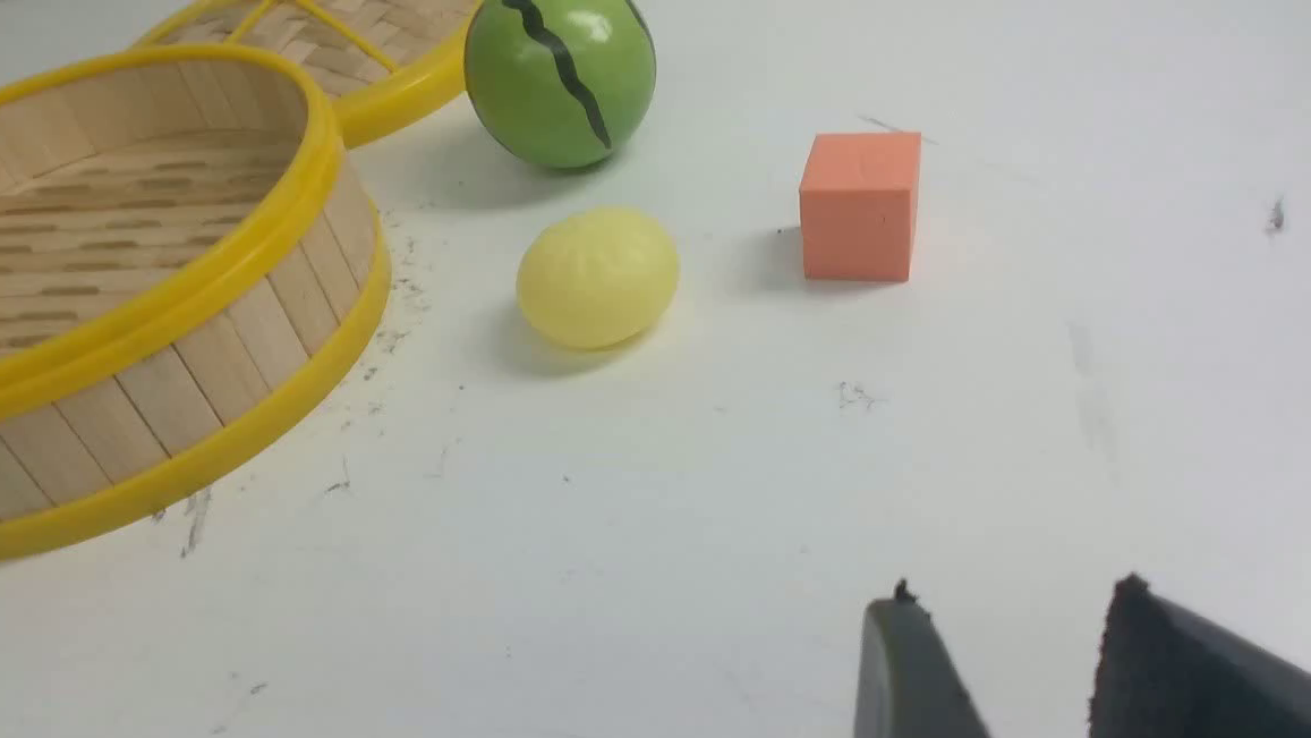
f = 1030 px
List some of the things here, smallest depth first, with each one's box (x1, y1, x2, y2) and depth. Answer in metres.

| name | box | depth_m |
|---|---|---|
| orange cube block | [800, 133, 921, 282] | 0.300 |
| yellow lemon | [517, 207, 680, 349] | 0.310 |
| green watermelon ball | [465, 0, 656, 169] | 0.365 |

